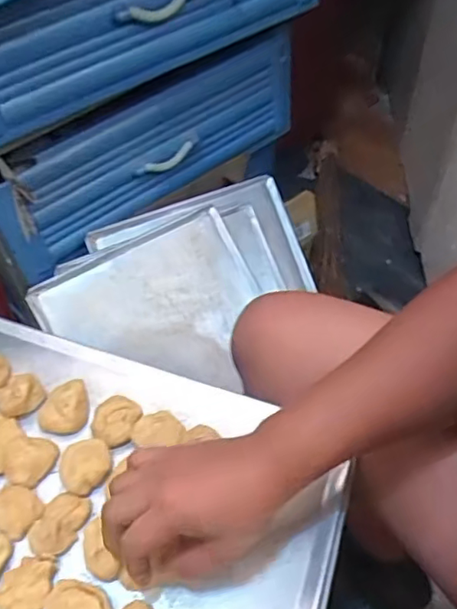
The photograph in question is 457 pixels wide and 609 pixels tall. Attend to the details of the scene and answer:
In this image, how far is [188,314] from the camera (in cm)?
89.8

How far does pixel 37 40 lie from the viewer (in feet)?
2.24

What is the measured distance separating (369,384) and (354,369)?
0.02 meters

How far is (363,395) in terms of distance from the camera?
40.6cm

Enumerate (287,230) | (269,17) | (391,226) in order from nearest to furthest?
(269,17) < (287,230) < (391,226)

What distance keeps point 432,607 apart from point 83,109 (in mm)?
837

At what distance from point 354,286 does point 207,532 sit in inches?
33.78

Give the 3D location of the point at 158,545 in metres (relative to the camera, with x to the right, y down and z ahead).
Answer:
(-0.045, 0.157, 0.360)

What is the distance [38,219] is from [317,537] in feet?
2.07

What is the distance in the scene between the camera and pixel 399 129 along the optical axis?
1.46 metres

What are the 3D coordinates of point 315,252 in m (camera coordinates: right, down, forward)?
(0.170, -0.102, 1.148)

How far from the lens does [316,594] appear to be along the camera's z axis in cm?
42.6

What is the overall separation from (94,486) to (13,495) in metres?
0.07

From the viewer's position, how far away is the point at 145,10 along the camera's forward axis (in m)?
0.75

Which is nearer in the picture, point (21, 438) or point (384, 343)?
point (384, 343)

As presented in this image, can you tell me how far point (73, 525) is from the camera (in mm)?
436

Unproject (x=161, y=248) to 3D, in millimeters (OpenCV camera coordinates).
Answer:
(-107, -88, 905)

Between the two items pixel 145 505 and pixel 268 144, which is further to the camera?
pixel 268 144

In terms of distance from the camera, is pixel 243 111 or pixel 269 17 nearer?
pixel 269 17

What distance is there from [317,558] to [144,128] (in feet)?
2.26

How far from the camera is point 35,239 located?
871mm

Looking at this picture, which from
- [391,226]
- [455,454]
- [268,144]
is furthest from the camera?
[391,226]

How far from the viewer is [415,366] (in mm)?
403
